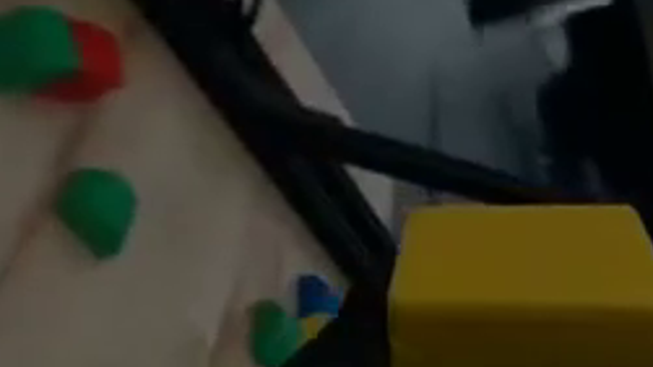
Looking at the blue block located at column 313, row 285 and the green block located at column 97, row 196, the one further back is the blue block.
